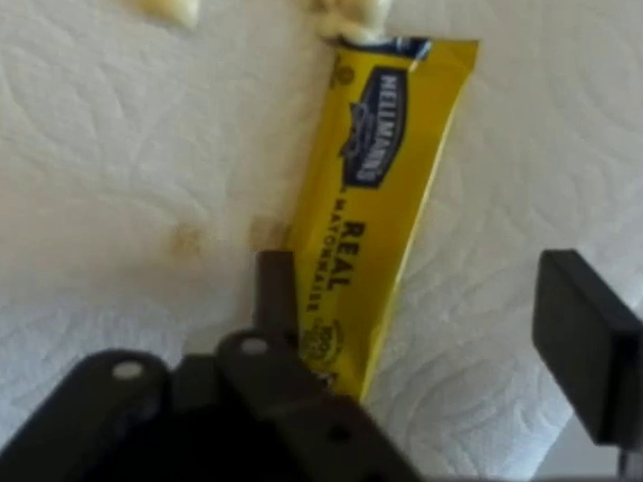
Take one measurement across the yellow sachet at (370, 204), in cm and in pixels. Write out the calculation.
Real size ≈ 2.4 cm
Edge pixels: (303, 183), (418, 220)
Size in the image = √((418 − 303)² + (220 − 183)²) = 121 px
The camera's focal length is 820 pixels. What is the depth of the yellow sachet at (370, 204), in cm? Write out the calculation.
Depth = focal length × real size ÷ size in the image = 820 × 2.4 ÷ 121 = 16.3 cm
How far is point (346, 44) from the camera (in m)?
0.136
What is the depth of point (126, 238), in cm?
15.8
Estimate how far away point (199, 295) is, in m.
0.168
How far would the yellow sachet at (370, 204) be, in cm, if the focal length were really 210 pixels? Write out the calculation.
Depth = focal length × real size ÷ size in the image = 210 × 2.4 ÷ 121 = 4.2 cm
